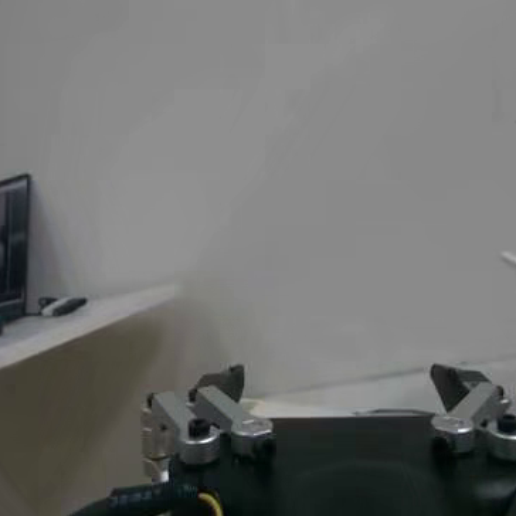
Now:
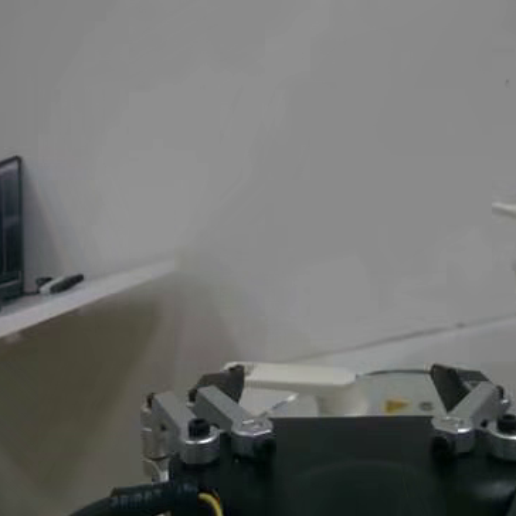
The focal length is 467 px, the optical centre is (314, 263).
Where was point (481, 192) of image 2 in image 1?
[488, 230]
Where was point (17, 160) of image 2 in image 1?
[26, 178]
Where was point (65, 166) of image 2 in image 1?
[74, 186]
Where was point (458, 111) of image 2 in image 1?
[468, 149]
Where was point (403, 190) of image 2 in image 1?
[410, 225]
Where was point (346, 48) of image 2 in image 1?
[358, 83]
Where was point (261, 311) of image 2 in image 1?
[263, 339]
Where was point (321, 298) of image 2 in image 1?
[323, 329]
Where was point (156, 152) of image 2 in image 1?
[165, 176]
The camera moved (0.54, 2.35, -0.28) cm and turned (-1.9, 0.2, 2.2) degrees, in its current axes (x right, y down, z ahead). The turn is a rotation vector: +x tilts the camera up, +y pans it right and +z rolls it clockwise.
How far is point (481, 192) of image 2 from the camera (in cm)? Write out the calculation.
In image 1: (488, 230)
Lens distortion: small
With the camera's turn undone = (488, 230) rotated by (1.9, -0.2, -2.2) degrees = (485, 208)
Parallax in y = 208 - 192 = 16 px
Pixels from centre = 208 - 263 = -55 px
Depth = (focal length × move down - pixels from centre × move ahead) / parallax = (467 × 2.35 - (-55) × (-0.28)) / 16 = (1097.45 - 15.4) / 16 = 1082.05 / 16 = 67.6 cm
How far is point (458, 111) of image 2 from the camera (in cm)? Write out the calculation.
In image 1: (468, 149)
Lens distortion: small
With the camera's turn undone = (468, 149) rotated by (1.9, -0.2, -2.2) degrees = (463, 127)
Parallax in y = 127 - 111 = 16 px
Pixels from centre = 127 - 263 = -136 px
Depth = (focal length × move down - pixels from centre × move ahead) / parallax = (467 × 2.35 - (-136) × (-0.28)) / 16 = (1097.45 - 38.08) / 16 = 1059.37 / 16 = 66.2 cm
